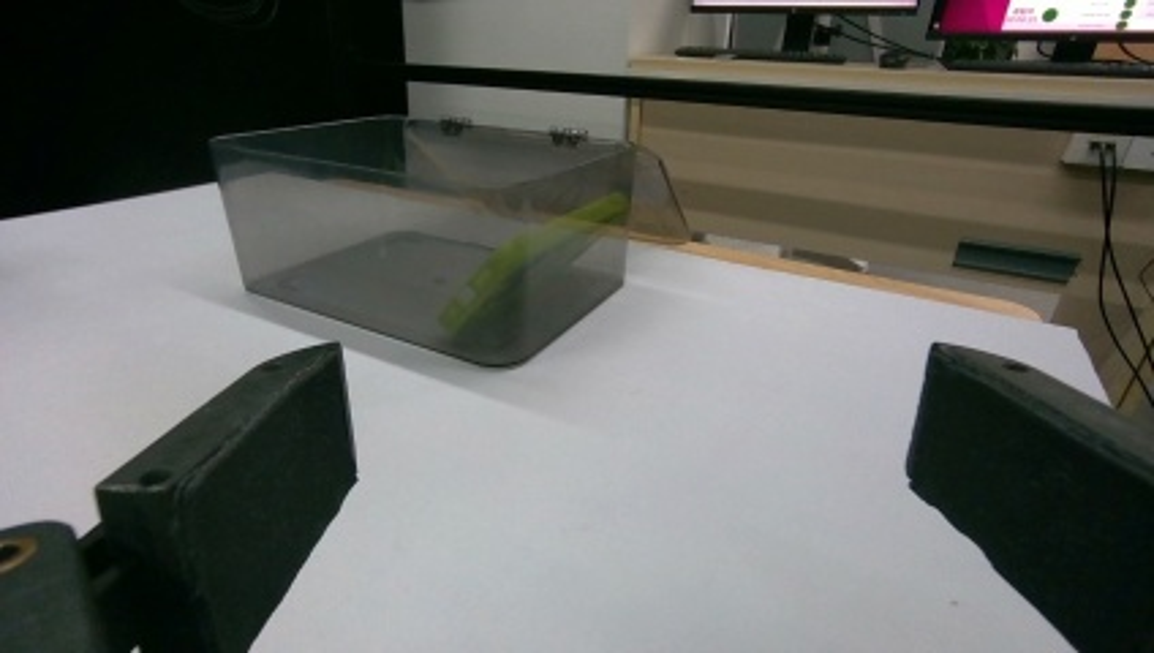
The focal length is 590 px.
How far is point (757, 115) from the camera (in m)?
1.38
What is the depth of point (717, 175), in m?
1.49
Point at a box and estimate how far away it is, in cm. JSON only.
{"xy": [434, 229], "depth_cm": 29.4}
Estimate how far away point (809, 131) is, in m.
1.34
